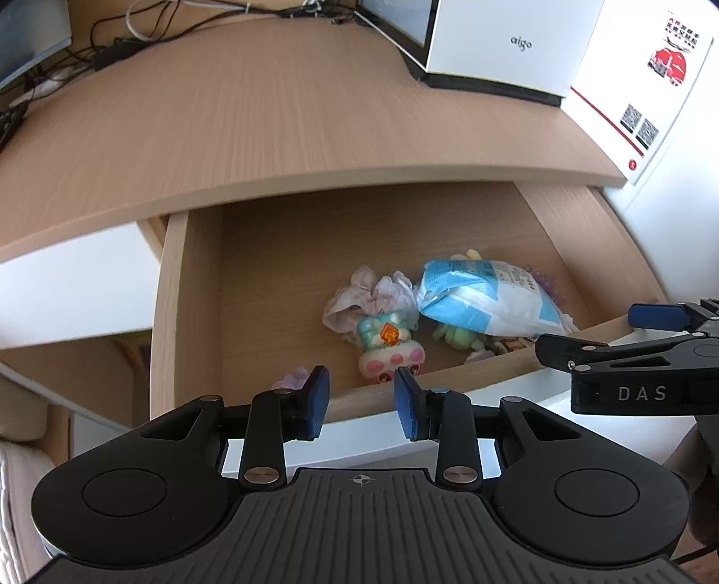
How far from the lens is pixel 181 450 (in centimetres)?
6.4

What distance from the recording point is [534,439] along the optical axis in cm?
7.0

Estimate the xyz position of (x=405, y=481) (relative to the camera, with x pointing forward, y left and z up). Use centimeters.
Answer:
(6.0, -0.9, -3.5)

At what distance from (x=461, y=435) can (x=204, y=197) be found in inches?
7.94

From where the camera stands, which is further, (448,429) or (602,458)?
(448,429)

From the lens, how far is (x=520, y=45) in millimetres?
224

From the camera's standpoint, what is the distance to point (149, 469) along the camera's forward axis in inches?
2.19

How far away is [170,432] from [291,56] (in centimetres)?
36.7

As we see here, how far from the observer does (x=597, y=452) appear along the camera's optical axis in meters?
0.06

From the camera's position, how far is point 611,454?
57 mm

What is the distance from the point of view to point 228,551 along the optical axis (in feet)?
0.13

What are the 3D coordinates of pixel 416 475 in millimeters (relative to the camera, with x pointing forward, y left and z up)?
(63, -11, -35)

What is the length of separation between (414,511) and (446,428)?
3.3 centimetres

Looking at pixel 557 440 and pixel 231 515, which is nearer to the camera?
pixel 231 515

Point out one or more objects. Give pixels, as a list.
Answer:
- crumpled pale cloth [372, 294]

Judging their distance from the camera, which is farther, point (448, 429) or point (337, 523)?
point (448, 429)

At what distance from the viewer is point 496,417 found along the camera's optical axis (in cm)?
9.0
